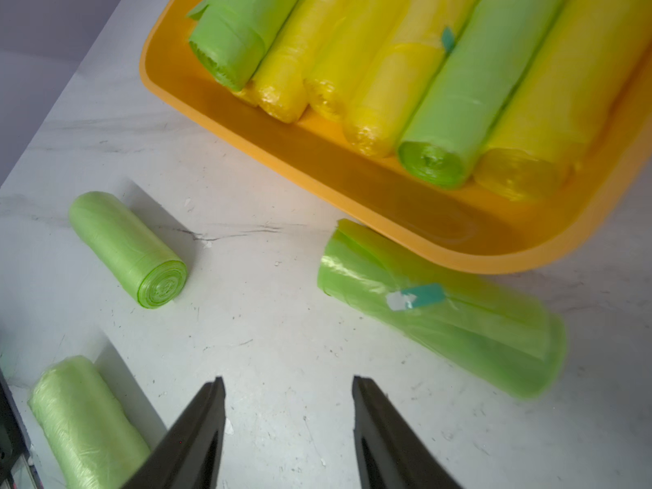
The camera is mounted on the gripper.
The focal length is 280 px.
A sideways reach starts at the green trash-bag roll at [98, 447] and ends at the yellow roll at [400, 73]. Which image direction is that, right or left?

right

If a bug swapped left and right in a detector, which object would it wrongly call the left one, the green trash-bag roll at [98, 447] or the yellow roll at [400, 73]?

the yellow roll

